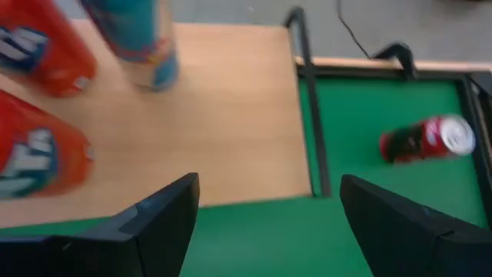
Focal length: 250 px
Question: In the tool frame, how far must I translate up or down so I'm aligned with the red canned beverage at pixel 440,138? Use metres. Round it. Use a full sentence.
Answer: For the arm to point straight at the red canned beverage at pixel 440,138, its up/down shift in the end effector's frame is 0.06 m down.

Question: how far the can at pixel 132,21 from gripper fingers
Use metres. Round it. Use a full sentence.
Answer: From the end effector fingertips to the can at pixel 132,21 it is 0.12 m.

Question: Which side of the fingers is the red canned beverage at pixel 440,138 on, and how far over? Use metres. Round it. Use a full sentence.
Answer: Laterally, the red canned beverage at pixel 440,138 lies away from the gripper tips by 0.26 m to the right.

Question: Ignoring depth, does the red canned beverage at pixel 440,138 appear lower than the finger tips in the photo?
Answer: No.

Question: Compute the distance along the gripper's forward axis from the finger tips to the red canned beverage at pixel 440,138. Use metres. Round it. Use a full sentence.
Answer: In the gripper's forward direction, the gap from the tips to the red canned beverage at pixel 440,138 measures 0.23 m.

